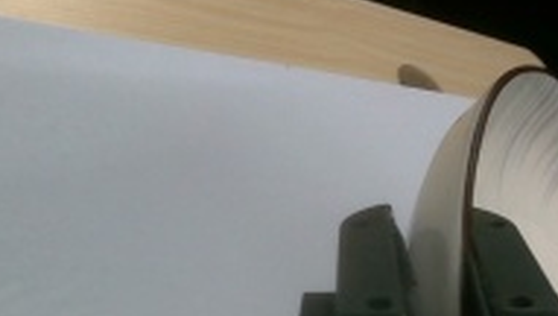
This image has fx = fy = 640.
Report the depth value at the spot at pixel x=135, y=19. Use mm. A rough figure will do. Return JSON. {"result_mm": 329}
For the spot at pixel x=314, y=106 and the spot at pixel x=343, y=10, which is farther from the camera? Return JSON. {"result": "spot at pixel x=343, y=10"}
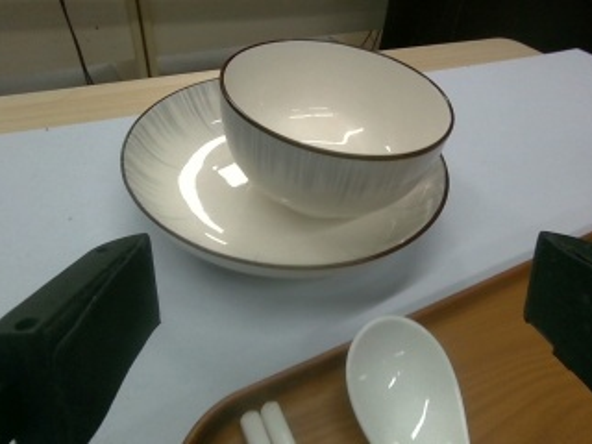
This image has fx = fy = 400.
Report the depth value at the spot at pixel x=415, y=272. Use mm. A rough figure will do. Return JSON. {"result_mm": 212}
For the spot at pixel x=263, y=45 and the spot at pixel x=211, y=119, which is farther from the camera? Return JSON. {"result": "spot at pixel x=211, y=119"}
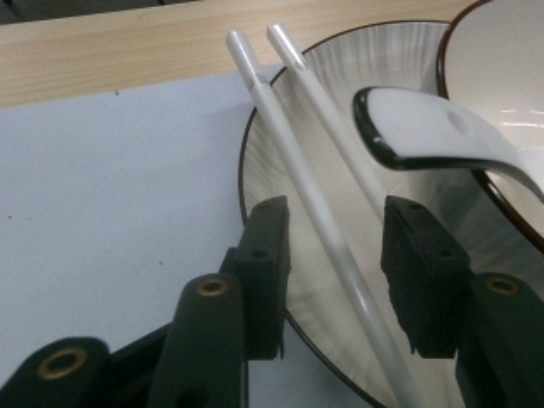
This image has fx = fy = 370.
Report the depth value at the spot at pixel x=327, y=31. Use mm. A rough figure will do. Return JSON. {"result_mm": 255}
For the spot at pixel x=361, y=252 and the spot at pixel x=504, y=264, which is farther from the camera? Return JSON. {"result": "spot at pixel x=361, y=252"}
